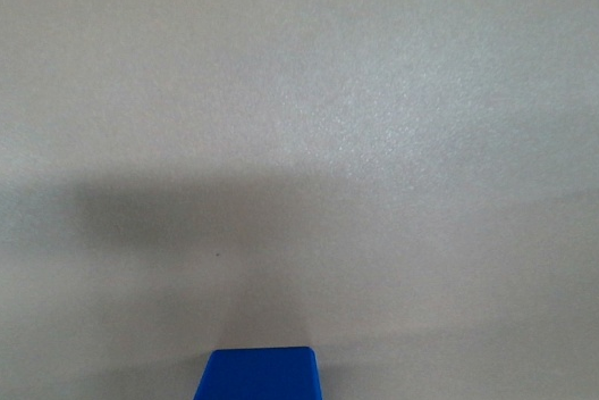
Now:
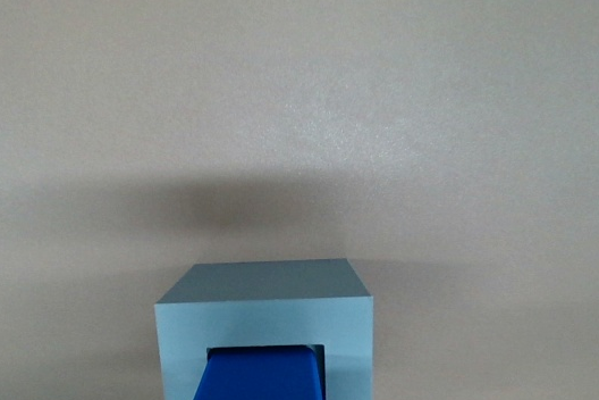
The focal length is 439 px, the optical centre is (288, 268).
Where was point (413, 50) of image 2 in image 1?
out of view
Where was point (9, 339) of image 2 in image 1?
[431, 298]
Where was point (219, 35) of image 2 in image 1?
out of view
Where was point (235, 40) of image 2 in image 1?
out of view
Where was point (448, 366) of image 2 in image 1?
out of view
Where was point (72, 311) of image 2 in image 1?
[524, 252]
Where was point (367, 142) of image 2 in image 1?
out of view
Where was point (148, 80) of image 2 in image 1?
out of view
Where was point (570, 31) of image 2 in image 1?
out of view
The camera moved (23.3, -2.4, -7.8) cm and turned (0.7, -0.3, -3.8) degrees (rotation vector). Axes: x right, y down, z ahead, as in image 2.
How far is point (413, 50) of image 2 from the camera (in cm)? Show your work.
Match in image 1: out of view, so can't triangulate
Estimated depth ≈ 23.3 cm
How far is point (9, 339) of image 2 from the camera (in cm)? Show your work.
Match in image 1: (431, 298)
Lens distortion: small
Corrected for the turn = (431, 298) rotated by (-0.7, 0.3, 3.8) degrees = (431, 313)
Disparity in x = 431 − 9 = 422 px
Pixels from centre = 431 − 288 = 143 px
Depth = (focal length × move right − pixels from centre × move ahead) / disparity = (439 × 23.3 − 143 × (-7.8)) / 422 = (10228.7 − (-1115.4)) / 422 = 11344.1 / 422 = 26.9 cm
